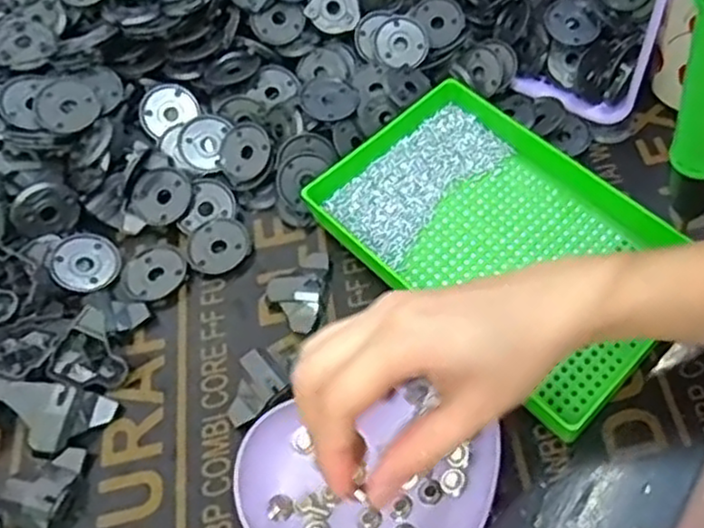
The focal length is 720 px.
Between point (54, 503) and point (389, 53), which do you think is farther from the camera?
point (389, 53)

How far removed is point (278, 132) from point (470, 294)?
0.29 meters

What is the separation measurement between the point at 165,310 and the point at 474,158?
24.0 centimetres

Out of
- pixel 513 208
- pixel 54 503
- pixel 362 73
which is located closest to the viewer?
pixel 54 503

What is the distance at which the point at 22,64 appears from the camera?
1.818ft

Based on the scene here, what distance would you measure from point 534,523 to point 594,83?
32.2 cm

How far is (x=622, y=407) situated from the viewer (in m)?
0.42

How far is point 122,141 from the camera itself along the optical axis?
56.0 centimetres

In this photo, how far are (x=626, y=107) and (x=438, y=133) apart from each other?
0.468ft

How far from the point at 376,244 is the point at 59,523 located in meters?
0.24

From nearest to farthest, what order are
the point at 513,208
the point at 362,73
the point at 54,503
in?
the point at 54,503
the point at 513,208
the point at 362,73

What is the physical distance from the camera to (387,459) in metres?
0.30

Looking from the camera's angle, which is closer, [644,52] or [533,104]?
[644,52]

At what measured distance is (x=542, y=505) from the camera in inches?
16.11

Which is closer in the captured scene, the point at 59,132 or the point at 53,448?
the point at 53,448

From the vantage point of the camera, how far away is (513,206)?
0.50 m

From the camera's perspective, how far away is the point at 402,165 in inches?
20.61

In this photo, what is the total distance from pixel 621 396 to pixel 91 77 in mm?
434

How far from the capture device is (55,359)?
0.50 meters

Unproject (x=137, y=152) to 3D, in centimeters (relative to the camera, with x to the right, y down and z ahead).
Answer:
(-15.1, -8.2, 55.3)

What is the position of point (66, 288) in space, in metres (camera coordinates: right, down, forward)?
(-0.187, 0.014, 0.531)

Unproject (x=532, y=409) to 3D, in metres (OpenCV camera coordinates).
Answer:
(0.110, 0.088, 0.429)

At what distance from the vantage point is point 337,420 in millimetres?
293
